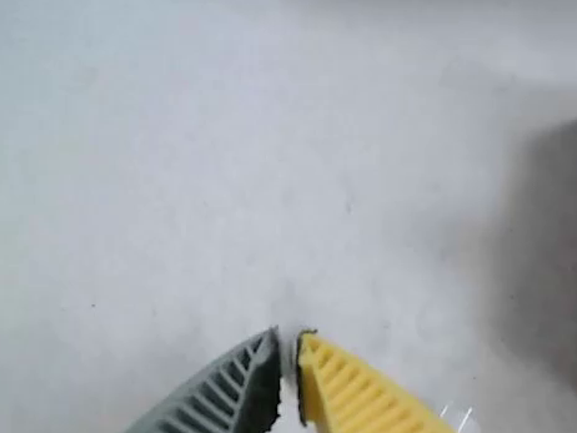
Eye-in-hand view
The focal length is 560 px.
* **larger camera distance the spot at (321, 13) or the spot at (302, 287):** spot at (321, 13)
* **the spot at (419, 164) distance from viewpoint (cm):** 30.2
* **viewer distance to the spot at (21, 25) (cm):** 42.8
* **which nearer the spot at (457, 298) or the spot at (244, 205):** spot at (457, 298)
* **the spot at (262, 253) z-depth (cm):** 27.5
